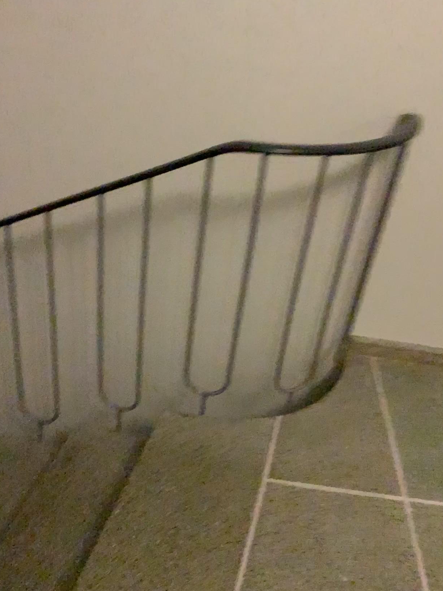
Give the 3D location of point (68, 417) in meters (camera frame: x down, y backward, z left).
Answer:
(0.52, -2.44, 0.66)

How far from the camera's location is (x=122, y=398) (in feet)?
8.13

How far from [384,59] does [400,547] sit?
54.7 inches

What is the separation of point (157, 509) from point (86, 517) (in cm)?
24

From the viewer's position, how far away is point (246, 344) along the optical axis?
227 cm

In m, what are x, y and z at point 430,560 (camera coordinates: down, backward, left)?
(0.70, -1.52, -0.55)

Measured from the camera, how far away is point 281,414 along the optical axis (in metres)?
1.97

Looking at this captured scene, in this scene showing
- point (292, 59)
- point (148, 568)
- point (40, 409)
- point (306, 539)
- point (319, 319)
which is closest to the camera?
point (148, 568)

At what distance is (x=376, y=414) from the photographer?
78.6 inches

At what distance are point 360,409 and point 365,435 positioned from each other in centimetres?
17

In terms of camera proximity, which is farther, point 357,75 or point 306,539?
point 357,75

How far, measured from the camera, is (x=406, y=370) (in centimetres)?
221

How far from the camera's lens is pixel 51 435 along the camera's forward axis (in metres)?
2.18

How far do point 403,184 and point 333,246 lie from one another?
0.32m

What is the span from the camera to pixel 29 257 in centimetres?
224

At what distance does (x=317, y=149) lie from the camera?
1862 millimetres

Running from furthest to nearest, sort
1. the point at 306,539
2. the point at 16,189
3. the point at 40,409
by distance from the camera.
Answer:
the point at 40,409 > the point at 16,189 > the point at 306,539

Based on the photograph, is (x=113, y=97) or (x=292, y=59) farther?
(x=113, y=97)

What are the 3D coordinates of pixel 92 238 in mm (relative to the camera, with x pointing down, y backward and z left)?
(-212, -2133, 480)

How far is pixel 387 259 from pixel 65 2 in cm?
135

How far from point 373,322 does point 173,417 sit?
35.2 inches

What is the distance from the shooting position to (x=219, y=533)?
150cm
